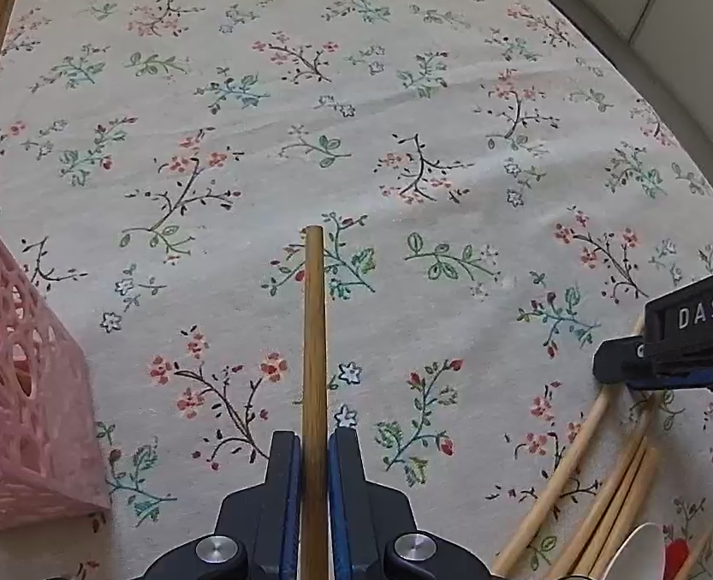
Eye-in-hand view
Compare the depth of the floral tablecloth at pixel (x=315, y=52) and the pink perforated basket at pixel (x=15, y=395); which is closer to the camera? the pink perforated basket
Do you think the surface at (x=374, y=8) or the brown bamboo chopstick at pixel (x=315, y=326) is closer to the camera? the brown bamboo chopstick at pixel (x=315, y=326)
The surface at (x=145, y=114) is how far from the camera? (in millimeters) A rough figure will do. 271 mm
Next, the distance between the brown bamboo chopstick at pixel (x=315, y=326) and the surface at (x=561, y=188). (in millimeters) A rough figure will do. 194 mm
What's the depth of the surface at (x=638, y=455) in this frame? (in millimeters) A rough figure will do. 205 mm
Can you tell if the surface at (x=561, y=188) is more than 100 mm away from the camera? yes
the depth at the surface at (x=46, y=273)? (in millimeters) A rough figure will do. 215 mm
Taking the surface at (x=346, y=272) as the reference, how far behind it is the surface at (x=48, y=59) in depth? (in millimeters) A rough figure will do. 57 mm
